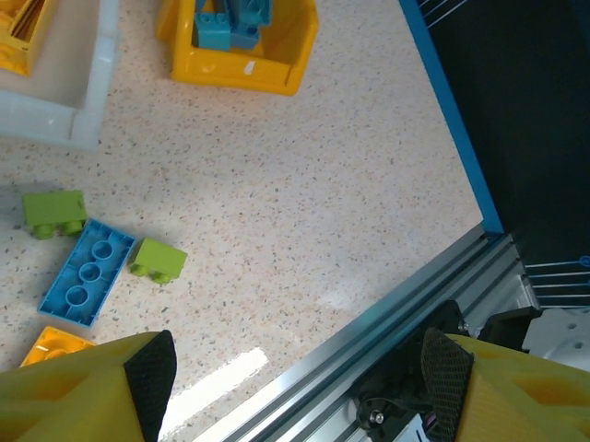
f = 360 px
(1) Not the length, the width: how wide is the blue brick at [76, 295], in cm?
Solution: 3.3 centimetres
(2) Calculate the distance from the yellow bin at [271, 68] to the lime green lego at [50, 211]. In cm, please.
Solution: It comes to 21.0 centimetres.
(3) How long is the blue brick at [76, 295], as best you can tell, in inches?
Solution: 2.5 inches end to end.
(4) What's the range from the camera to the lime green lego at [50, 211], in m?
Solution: About 0.216 metres.
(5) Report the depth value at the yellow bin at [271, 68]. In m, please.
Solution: 0.319 metres from the camera.
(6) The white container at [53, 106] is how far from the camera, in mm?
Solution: 215 millimetres or so.
